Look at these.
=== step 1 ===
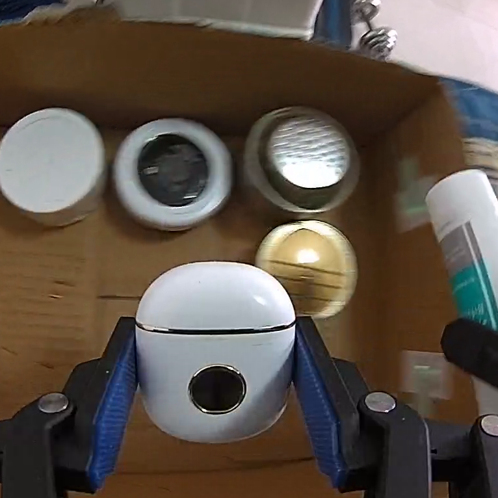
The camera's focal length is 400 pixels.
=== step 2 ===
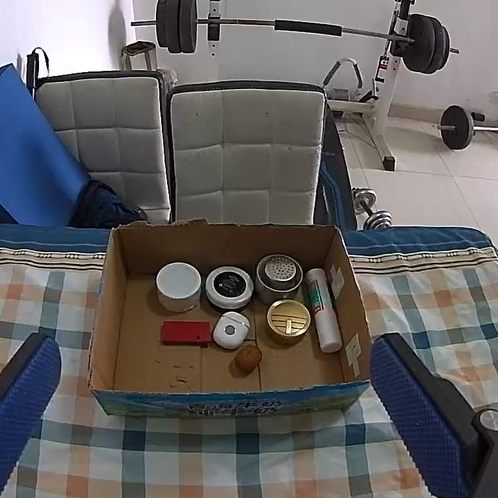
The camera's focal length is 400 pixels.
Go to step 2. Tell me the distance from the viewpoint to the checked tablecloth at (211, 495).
It's about 15.7 in away.

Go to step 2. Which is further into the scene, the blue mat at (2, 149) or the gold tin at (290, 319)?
That's the blue mat.

